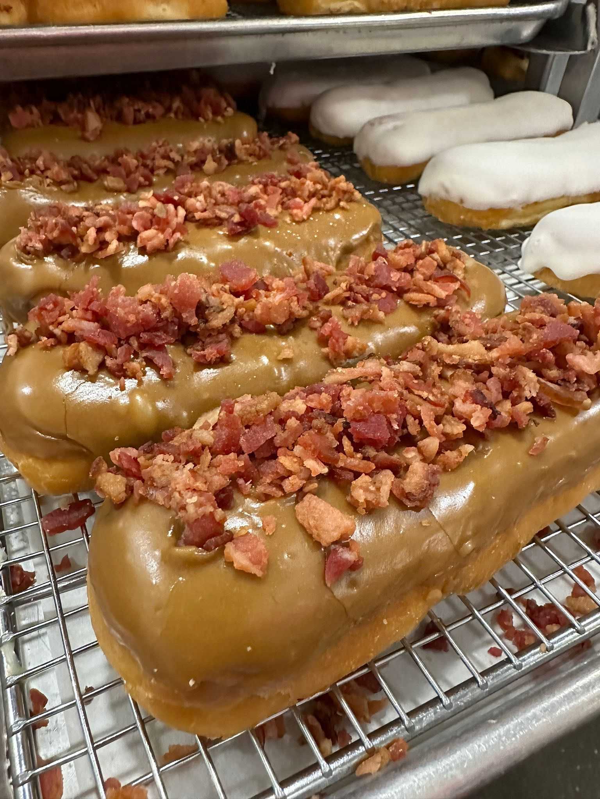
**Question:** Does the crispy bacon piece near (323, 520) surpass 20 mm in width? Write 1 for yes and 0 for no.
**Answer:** 0

